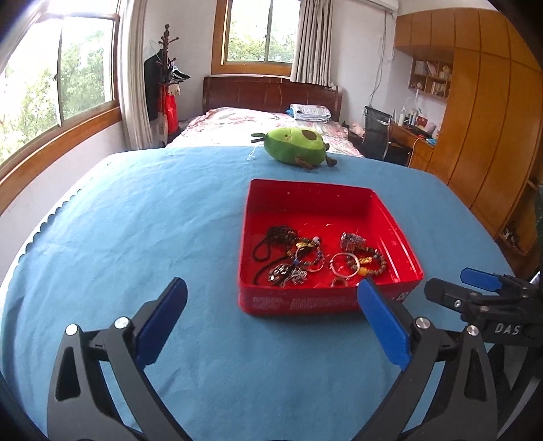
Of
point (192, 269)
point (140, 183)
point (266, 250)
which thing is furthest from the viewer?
point (140, 183)

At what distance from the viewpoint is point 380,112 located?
1739 millimetres

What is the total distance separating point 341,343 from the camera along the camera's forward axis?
0.725ft

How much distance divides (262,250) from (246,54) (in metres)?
2.750

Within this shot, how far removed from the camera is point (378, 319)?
0.082 m

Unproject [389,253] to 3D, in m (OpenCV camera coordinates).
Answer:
(0.202, 0.053, 0.323)

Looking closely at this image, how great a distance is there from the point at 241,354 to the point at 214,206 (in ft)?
0.934

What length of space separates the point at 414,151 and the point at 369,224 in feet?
7.178

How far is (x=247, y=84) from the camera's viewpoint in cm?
215.3

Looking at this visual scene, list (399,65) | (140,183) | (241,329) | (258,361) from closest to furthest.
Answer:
(258,361)
(241,329)
(140,183)
(399,65)

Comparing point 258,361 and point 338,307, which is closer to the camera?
point 258,361

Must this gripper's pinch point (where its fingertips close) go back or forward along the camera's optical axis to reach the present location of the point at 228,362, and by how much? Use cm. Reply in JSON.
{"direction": "forward", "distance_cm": 6.3}

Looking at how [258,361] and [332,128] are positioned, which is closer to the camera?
[258,361]

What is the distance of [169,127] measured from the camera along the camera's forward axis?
1.864 metres

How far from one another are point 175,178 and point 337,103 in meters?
2.555

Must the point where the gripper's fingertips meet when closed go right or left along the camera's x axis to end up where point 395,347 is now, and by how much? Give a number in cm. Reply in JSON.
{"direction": "right", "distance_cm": 4.9}

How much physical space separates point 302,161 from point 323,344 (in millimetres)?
458

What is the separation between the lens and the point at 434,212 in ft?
1.555

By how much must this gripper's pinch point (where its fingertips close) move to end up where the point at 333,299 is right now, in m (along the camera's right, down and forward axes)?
(0.069, 0.054, 0.093)

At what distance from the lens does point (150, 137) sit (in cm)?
168.9

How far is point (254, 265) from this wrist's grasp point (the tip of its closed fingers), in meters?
0.181

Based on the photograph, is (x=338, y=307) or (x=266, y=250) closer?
(x=338, y=307)

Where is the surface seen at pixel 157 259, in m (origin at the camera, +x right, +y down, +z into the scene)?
(-0.184, 0.057, 0.292)

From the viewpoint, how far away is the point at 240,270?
0.219m

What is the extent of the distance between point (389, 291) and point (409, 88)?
3.333m

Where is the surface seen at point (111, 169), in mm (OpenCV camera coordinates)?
(-542, -181, 527)

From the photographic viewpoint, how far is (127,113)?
4.198 feet
